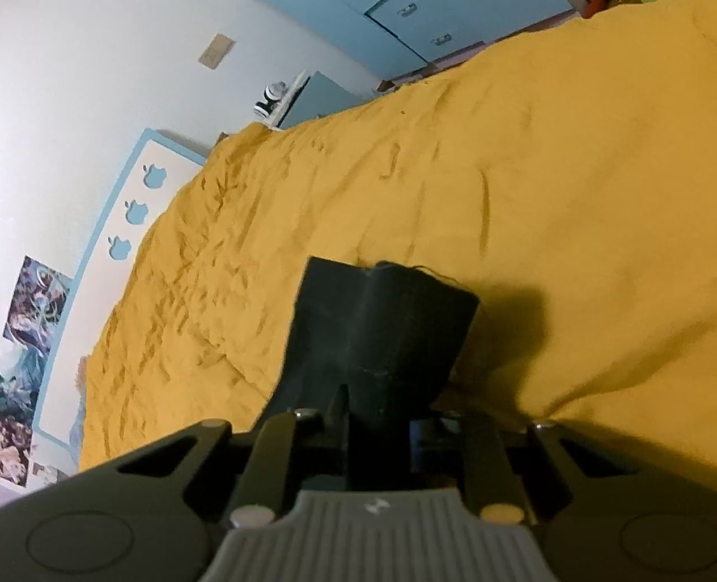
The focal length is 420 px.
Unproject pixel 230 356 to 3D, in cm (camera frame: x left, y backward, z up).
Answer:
(14.0, -44.3, -7.1)

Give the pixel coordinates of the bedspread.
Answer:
(610,195)

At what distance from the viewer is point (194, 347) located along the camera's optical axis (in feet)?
1.986

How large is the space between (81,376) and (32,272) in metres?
0.538

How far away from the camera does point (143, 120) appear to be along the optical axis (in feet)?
5.205

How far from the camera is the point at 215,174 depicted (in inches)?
46.08

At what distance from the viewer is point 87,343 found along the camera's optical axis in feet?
5.444

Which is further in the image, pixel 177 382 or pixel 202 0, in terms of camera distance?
pixel 202 0

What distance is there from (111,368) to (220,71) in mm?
1338

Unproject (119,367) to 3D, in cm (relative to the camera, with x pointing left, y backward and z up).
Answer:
(81.5, -126.2, -25.8)

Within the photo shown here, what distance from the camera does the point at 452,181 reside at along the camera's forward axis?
0.209 metres

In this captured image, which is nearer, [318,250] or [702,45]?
[702,45]

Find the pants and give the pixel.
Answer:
[389,325]

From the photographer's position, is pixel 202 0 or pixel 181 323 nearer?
pixel 181 323

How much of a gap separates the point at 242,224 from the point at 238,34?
147.0cm

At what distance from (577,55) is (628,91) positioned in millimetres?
54

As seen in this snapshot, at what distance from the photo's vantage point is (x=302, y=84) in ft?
4.767

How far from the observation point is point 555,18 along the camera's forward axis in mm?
1012

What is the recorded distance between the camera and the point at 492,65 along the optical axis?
23.2cm
